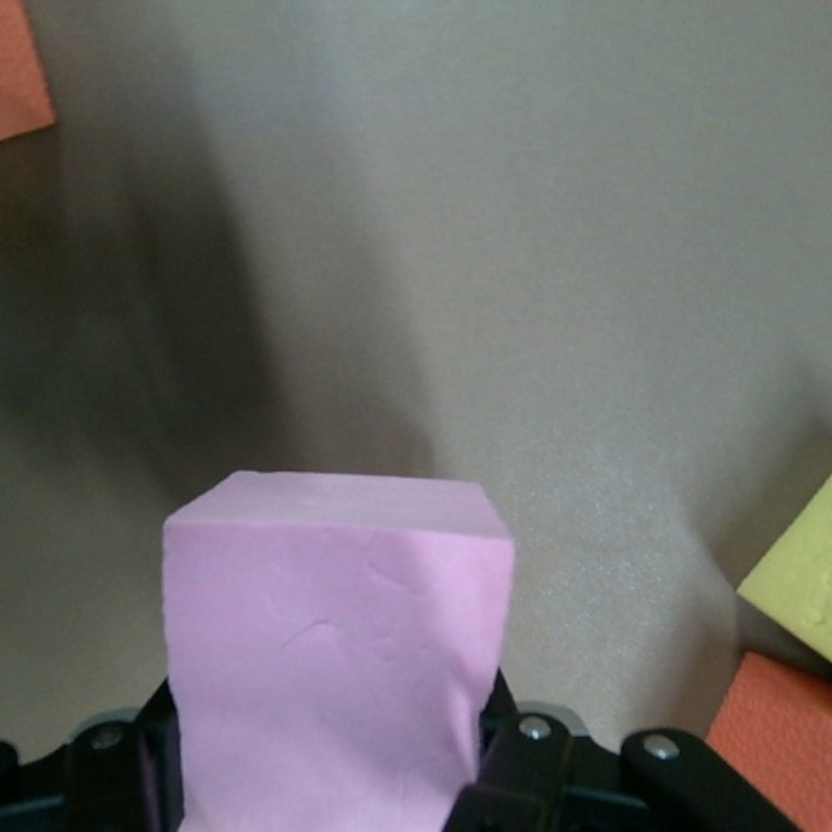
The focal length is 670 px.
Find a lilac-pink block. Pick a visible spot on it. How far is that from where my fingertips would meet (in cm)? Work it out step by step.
Where the fingertips would meet: pixel (341, 662), depth ≈ 16.4 cm
Lilac-pink block: pixel (337, 602), depth ≈ 11.2 cm
Ahead = object depth − fingertip depth = 11.2 − 16.4 = -5.2 cm
Right of the fingertips ≈ 0.3 cm
Down from the fingertips ≈ -2.9 cm
Total distance = √(ahead² + right² + down²) = √((-5.2)² + 0.3² + (-2.9)²) = 6.0 cm
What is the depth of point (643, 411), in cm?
20.9
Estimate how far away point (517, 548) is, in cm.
21.4
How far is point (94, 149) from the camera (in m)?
0.21
